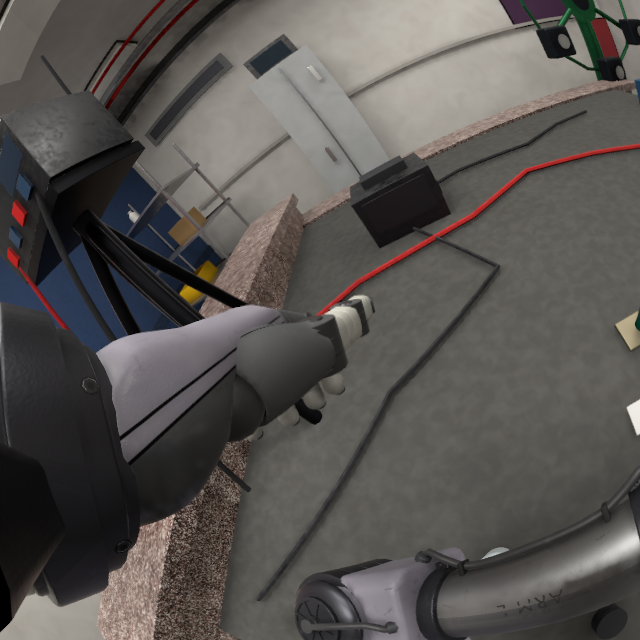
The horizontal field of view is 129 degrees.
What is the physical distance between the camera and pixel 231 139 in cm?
337.4

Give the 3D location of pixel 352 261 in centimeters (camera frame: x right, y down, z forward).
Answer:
(18.5, -33.3, 158.3)

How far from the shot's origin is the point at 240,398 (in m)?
0.072

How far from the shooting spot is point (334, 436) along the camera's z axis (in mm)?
904

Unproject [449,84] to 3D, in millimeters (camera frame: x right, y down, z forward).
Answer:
(1712, -3114, 2548)

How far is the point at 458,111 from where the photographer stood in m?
2.798

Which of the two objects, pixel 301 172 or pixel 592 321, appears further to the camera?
pixel 301 172

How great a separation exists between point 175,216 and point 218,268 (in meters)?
1.852

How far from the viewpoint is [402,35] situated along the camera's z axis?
2.160m

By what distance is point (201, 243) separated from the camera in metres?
4.550

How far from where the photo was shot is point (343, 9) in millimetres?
1972

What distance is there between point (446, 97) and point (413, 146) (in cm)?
90.0

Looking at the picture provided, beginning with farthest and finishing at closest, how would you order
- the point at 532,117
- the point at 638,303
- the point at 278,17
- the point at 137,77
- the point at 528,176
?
the point at 137,77 → the point at 278,17 → the point at 532,117 → the point at 528,176 → the point at 638,303

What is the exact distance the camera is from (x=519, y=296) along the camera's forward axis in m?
0.781

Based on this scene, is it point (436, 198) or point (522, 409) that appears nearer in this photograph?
point (522, 409)

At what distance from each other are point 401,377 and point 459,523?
19.02 inches

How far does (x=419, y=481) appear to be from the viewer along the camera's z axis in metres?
0.636

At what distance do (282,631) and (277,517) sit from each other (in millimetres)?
418

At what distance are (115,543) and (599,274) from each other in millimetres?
1122

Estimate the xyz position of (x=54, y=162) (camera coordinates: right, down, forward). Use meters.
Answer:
(-0.708, -0.420, 0.429)

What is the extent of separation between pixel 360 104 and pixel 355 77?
39.6cm

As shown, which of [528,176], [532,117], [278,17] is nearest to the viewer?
[528,176]

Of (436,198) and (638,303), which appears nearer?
(638,303)
